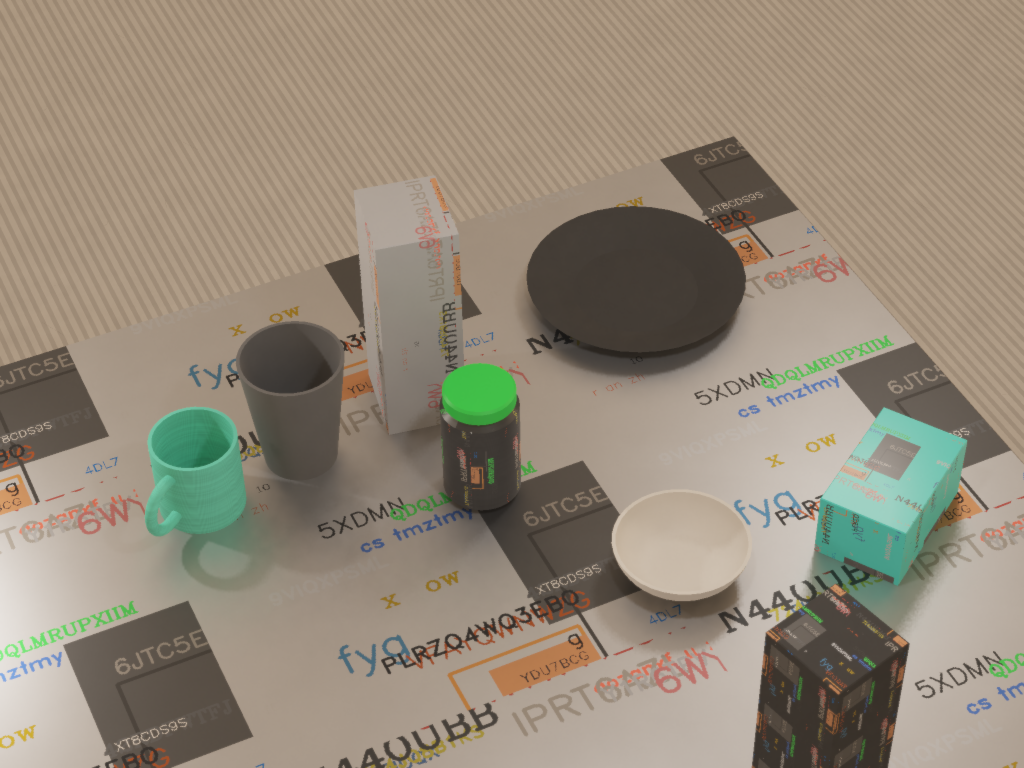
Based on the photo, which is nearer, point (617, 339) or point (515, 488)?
point (515, 488)

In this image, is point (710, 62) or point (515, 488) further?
point (710, 62)

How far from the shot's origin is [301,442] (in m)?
1.829

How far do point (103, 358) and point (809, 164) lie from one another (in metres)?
1.890

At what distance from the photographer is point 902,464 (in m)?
1.786

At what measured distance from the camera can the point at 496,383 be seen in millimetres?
1782

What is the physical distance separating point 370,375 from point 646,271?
28.3 centimetres

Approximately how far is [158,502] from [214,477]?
0.162 ft

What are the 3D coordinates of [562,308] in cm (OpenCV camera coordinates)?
(4.5, -6.8, 200.0)

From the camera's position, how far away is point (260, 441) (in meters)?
1.855

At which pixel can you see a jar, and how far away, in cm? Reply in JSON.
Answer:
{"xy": [480, 436], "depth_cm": 177.3}

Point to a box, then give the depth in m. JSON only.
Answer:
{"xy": [889, 495], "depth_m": 1.762}

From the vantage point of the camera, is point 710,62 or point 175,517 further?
point 710,62

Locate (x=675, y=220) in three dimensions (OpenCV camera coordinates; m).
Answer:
(0.153, -0.153, 2.076)

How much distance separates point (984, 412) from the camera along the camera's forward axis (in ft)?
10.568

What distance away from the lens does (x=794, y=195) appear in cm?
357.7

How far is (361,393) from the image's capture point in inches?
76.46

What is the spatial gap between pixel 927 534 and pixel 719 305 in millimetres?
311

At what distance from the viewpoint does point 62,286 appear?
3.444m
